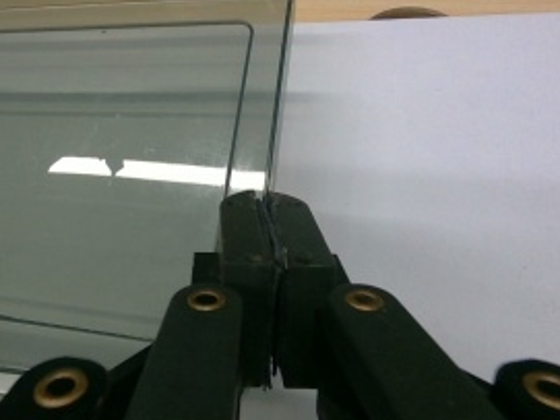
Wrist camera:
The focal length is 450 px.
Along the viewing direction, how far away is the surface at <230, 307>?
69mm
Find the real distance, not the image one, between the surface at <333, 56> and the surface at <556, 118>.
83mm
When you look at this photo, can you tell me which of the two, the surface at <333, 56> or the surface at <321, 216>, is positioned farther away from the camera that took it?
the surface at <333, 56>
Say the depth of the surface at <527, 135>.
165mm
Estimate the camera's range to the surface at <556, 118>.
167mm
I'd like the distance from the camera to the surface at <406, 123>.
171mm
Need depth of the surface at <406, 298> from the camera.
139mm
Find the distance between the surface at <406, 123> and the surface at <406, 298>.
67mm
